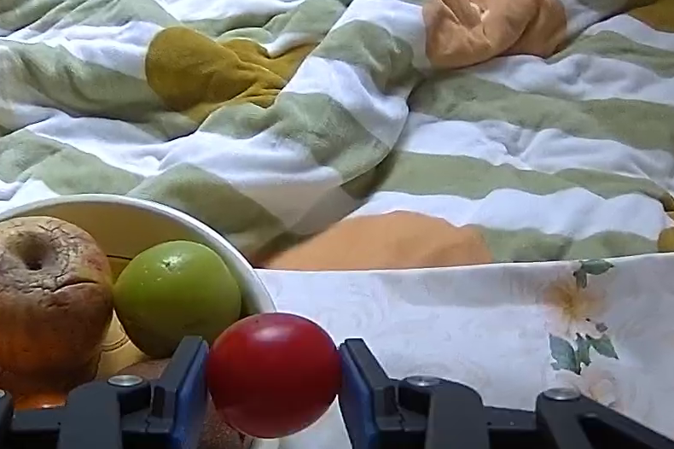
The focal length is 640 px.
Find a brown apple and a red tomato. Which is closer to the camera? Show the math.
Brown apple: pixel (35, 280), depth ≈ 23.7 cm
Red tomato: pixel (271, 364), depth ≈ 12.7 cm
Comparison: 12.7 < 23.7
Answer: red tomato
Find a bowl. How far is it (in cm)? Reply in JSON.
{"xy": [124, 226], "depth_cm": 30.3}
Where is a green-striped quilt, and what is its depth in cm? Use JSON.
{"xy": [367, 76], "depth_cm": 62.7}
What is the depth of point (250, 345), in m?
0.129
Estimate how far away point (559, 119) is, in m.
0.645
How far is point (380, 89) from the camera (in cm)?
63.6
